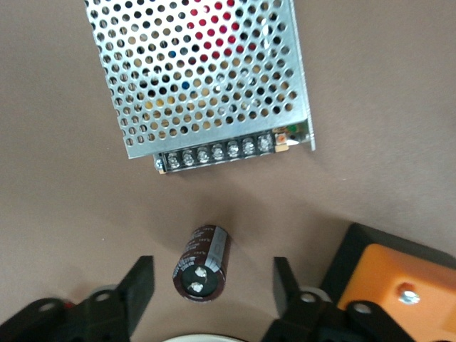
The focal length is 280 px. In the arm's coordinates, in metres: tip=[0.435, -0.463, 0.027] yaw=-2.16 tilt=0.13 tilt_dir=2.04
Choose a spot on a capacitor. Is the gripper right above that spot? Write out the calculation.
Capacitor: pixel (203, 263)
Spot straight below the gripper: (212, 278)
Error right in the picture ≈ -0.003 m
Error up in the picture ≈ 0.020 m
Picture right, in the arm's axes = (cos(yaw), sin(yaw)) = (cos(-2.16), sin(-2.16)) = (-0.556, -0.831)
Picture up, in the arm's axes = (-sin(yaw), cos(yaw)) = (0.831, -0.556)
Move = error right × picture right + error up × picture up = -0.003 × (-0.556, -0.831) + 0.020 × (0.831, -0.556) = (0.018, -0.009) m
Goal = tip + move = (0.435, -0.463) + (0.018, -0.009) = (0.453, -0.472) m
Distance to move = √(0.018² + (-0.009)²) = 0.02012 m
Lined up (within 0.02 m)? 0.02012 ≥ 0.02, so no
